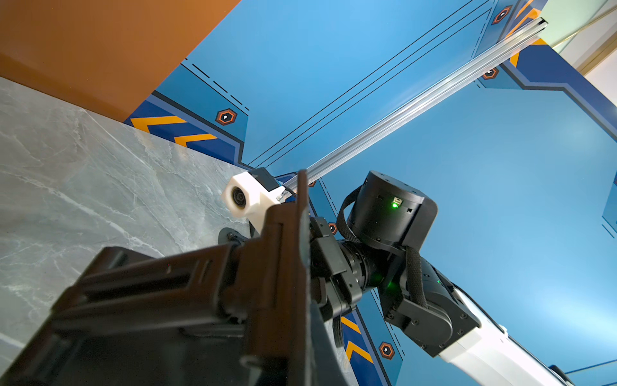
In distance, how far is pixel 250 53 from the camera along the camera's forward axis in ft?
1.22

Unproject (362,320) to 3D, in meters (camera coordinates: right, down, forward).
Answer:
(0.205, 0.410, 0.726)

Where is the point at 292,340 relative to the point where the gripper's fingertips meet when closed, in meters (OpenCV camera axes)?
(-0.002, -0.019, -0.047)

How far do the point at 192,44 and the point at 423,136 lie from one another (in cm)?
71.3

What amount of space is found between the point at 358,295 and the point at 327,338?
3.59 inches

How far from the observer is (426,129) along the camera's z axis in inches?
29.06

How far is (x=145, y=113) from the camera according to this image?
0.38 meters

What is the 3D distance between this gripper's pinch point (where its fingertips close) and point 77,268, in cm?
27.7

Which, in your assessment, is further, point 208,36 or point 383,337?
point 383,337

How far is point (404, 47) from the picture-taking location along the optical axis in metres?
0.51

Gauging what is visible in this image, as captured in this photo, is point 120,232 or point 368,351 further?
point 368,351

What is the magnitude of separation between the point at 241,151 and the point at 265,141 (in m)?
0.07

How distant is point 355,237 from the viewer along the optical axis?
0.750 feet

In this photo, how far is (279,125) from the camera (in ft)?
1.85

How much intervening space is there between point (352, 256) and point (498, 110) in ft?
2.58

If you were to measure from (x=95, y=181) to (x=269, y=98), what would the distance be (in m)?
0.33

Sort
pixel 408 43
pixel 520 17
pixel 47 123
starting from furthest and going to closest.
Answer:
pixel 520 17, pixel 408 43, pixel 47 123

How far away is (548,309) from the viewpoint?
56.3cm

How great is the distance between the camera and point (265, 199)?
203 millimetres

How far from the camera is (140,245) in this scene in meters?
0.30

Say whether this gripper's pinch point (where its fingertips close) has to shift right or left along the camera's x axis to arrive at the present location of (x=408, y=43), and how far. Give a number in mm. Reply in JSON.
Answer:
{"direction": "right", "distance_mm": 250}

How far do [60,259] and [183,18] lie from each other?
1.001 feet

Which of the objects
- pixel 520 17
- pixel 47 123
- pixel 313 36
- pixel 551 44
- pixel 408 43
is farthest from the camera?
pixel 551 44

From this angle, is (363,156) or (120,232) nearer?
(120,232)

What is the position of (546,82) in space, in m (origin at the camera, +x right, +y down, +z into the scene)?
(0.722, -0.294, 0.635)

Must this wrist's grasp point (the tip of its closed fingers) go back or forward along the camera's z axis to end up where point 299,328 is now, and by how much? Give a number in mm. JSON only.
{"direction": "back", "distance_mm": 46}

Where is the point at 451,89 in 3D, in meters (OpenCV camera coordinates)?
(0.487, -0.304, 0.700)
